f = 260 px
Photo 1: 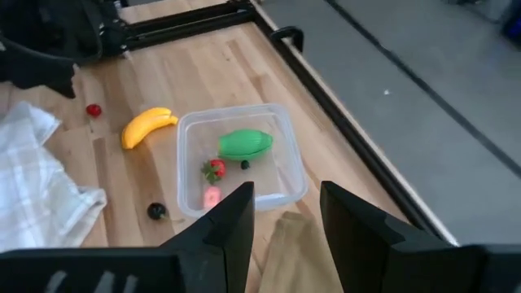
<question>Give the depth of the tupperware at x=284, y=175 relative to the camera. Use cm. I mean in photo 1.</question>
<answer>43 cm.</answer>
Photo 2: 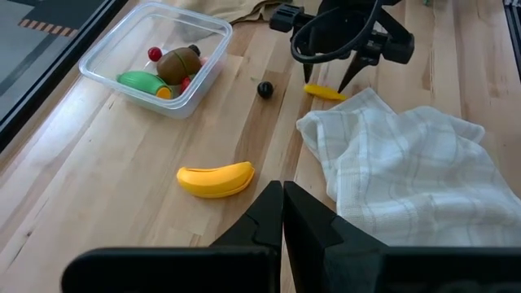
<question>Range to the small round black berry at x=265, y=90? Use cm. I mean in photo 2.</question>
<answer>40 cm.</answer>
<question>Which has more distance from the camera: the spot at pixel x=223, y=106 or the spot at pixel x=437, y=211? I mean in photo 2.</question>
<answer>The spot at pixel x=223, y=106.</answer>
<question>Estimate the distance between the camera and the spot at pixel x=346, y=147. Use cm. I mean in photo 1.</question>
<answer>47 cm.</answer>
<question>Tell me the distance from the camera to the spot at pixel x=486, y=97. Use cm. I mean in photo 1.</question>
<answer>177 cm.</answer>
